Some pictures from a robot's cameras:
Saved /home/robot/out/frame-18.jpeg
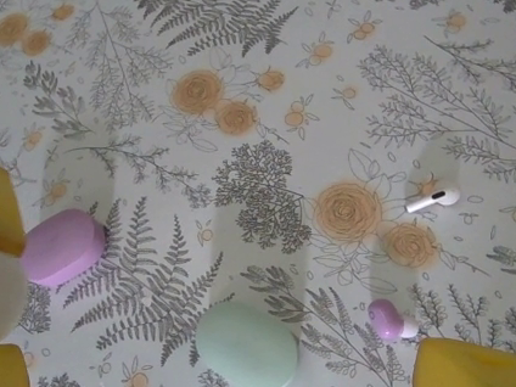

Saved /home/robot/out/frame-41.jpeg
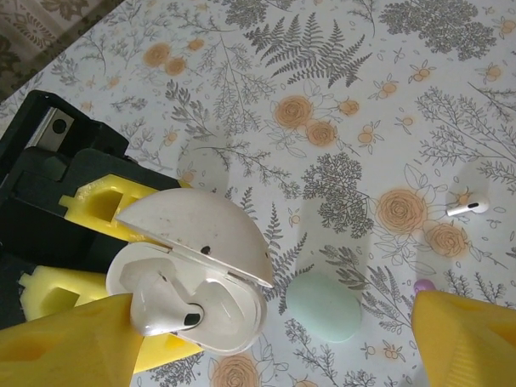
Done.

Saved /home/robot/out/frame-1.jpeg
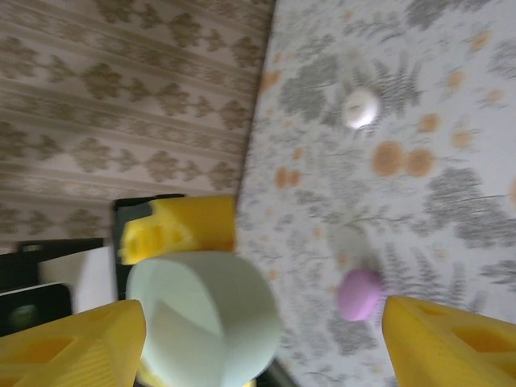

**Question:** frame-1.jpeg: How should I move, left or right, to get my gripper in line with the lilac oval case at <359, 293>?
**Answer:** right

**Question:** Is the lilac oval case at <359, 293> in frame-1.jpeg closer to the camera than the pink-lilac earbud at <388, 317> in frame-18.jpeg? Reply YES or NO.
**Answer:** NO

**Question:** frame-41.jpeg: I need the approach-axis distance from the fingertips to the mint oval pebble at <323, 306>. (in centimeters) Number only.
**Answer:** 11.4

